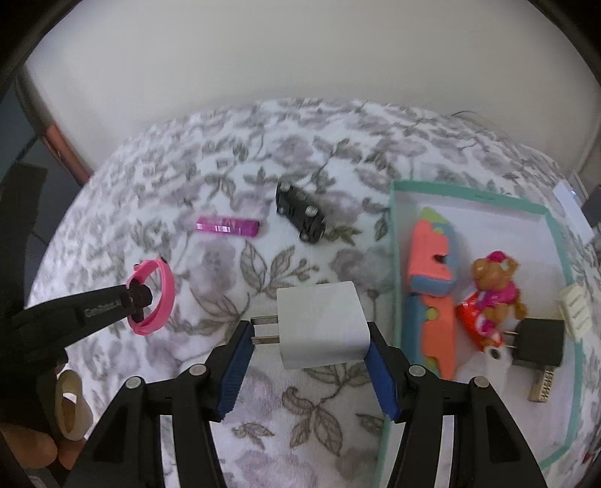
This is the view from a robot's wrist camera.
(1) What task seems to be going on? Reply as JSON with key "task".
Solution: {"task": "picking up small items from the table, likely to put them in the tray"}
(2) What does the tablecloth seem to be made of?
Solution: It seems to be made of printed fabric.
(3) Which is farther away in this picture, the teal tray located at <393, 210> or the floral blanket located at <308, 413>? Return JSON.
Solution: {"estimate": "teal tray"}
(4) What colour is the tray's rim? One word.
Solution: Teal
